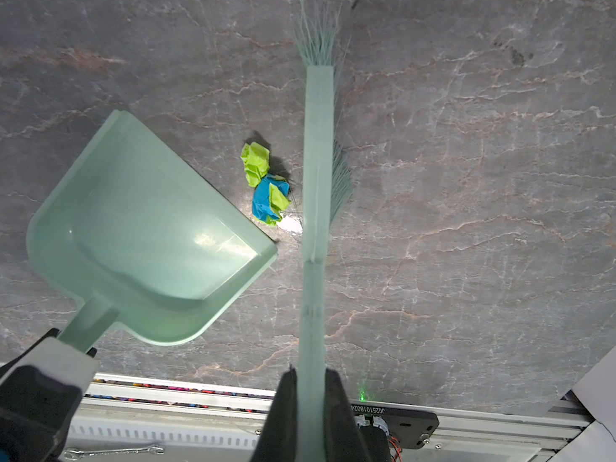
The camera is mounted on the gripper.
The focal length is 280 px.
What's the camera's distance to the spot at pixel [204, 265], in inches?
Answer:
9.8 in or so.
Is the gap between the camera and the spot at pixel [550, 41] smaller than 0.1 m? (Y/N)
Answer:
N.
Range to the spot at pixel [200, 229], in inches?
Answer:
The camera is 9.1 in from the spot at pixel [200, 229].
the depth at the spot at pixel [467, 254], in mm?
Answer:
I'd estimate 251 mm.
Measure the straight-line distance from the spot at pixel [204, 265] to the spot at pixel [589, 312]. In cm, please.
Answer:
~38.4 cm
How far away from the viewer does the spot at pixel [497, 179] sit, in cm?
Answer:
Estimated at 21.8 cm.
